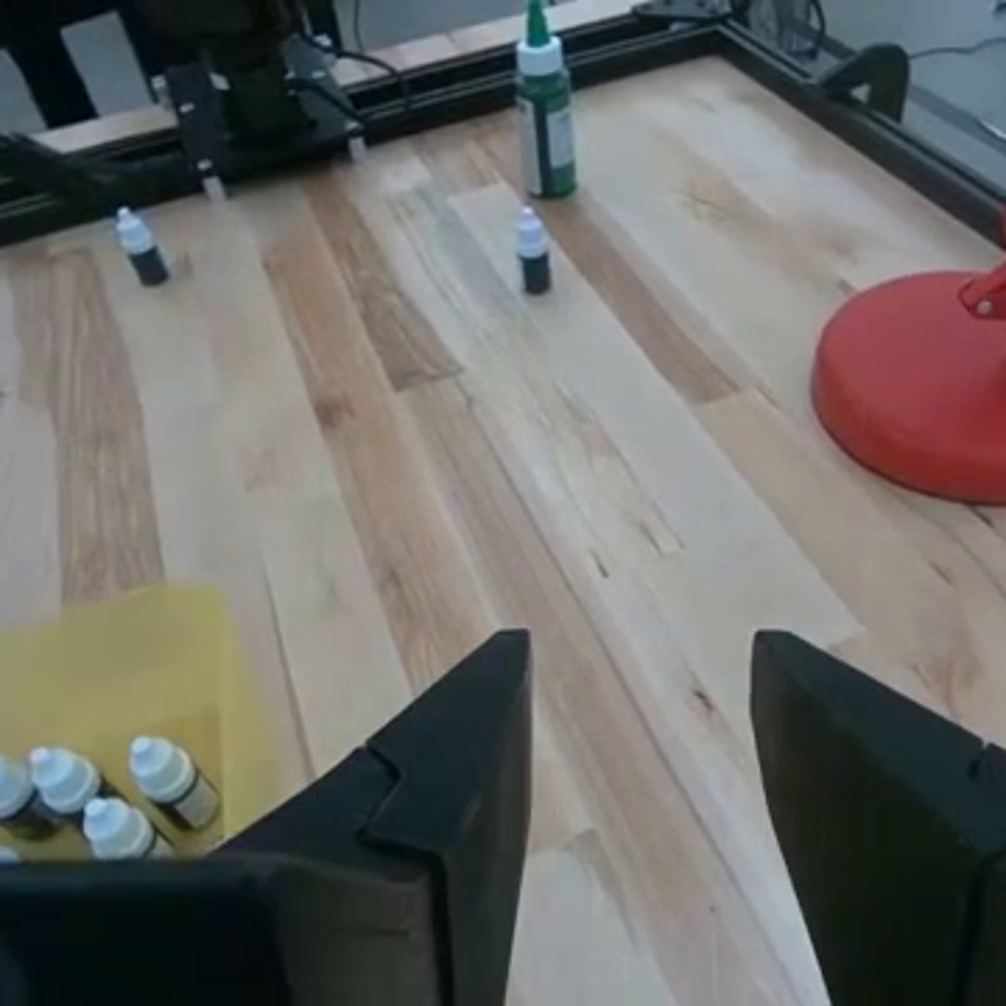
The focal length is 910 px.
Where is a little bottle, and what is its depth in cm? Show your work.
Pixel: (171, 781)
Opposite edges: (136, 738), (207, 824)
Apparent span = √((207 − 136)² + (824 − 738)²) = 112 px
Physical span ≈ 4.0 cm
Distance from the camera = focal length × physical span ÷ apparent span = 910 × 4.0 ÷ 112 = 32.5 cm
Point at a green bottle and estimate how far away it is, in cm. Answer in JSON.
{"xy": [543, 82], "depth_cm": 56.5}
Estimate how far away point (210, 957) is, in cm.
3.6
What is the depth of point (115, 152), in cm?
68.9
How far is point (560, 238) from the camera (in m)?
0.579
